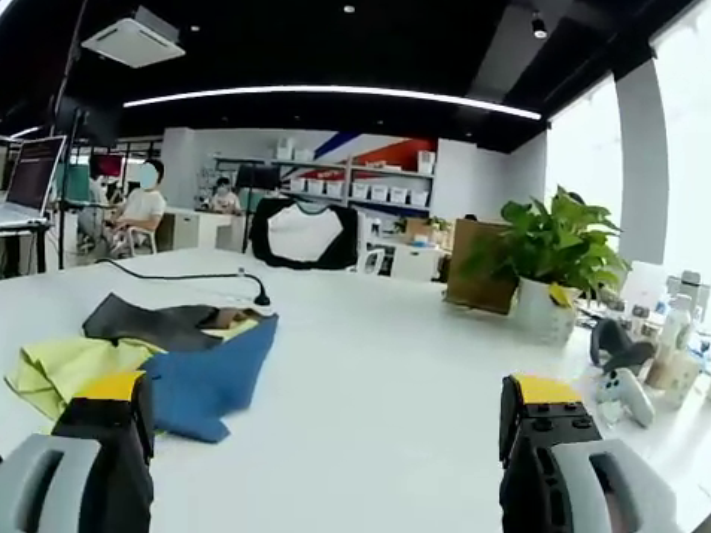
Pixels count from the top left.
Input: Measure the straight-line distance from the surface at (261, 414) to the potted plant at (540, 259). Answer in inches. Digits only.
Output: 24.7
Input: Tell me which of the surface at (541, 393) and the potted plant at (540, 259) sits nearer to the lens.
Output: surface at (541, 393)
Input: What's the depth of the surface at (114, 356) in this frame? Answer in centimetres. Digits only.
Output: 28.3
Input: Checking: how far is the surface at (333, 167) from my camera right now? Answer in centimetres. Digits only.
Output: 523.5
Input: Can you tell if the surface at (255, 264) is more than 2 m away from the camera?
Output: no
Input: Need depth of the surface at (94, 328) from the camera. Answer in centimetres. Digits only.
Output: 32.8
